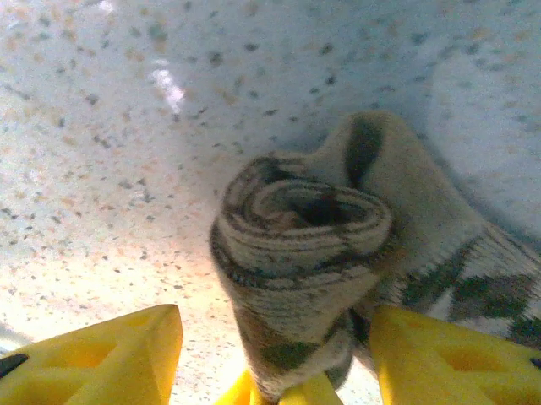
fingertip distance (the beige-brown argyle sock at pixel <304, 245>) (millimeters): 38
